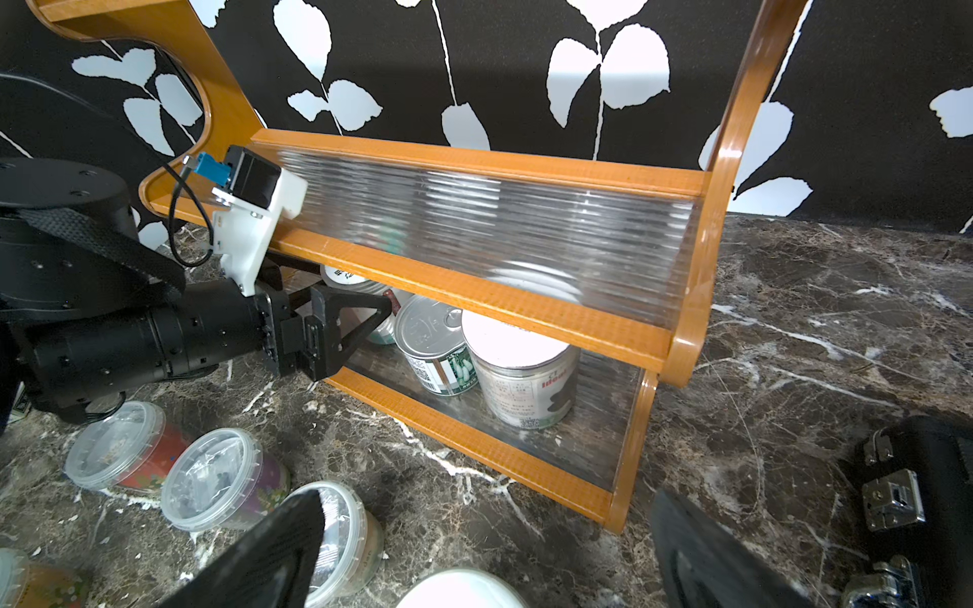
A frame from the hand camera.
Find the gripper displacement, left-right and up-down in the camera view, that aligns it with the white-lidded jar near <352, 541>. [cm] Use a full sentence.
Before approaching the white-lidded jar near <352, 541>, the arm must first move 8.5 centimeters to the left and 13.4 centimeters down.

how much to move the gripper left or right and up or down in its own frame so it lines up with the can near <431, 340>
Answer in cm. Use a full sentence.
To line the gripper up with the can near <431, 340> in its own frame, it should move 4.4 centimeters to the left and 5.9 centimeters down.

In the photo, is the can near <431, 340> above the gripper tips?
Yes.

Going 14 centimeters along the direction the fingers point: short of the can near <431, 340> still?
yes

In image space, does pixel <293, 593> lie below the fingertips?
Yes.

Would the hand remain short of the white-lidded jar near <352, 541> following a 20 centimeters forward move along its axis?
no

